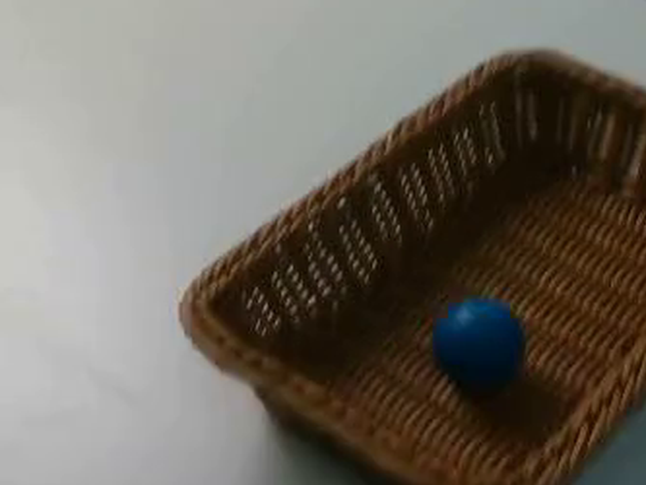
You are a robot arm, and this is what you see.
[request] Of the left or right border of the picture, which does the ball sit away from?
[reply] Left.
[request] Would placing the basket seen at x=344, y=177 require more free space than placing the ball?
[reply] Yes.
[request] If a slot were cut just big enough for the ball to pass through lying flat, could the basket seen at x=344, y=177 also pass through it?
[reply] No.
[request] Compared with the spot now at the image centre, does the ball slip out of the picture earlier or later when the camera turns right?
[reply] Later.
